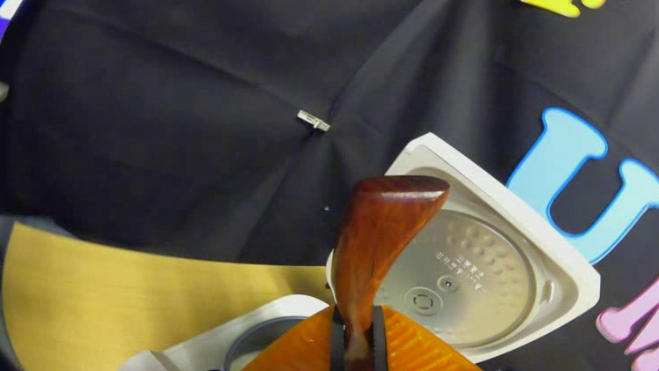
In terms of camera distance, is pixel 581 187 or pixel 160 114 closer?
pixel 581 187

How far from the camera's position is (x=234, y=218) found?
97.9cm

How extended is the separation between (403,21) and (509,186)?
559 millimetres

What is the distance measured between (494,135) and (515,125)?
58mm

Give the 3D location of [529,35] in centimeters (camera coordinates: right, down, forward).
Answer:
(46.8, -41.2, 45.7)

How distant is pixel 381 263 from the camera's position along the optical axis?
93 mm

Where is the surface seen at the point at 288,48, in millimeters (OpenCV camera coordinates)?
(-127, -441, 720)

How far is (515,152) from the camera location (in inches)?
20.19

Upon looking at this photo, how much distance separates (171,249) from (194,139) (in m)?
0.49

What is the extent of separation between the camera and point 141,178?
29.54 inches

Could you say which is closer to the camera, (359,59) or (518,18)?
(518,18)

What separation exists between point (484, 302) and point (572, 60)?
0.63m

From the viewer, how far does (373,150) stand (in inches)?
28.38

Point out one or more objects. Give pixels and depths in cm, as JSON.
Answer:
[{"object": "spoon", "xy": [374, 244], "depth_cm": 9.0}]

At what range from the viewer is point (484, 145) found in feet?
1.85

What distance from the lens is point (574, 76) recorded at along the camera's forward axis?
402 millimetres

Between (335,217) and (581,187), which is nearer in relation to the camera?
(581,187)

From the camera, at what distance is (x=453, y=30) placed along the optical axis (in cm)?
56.6
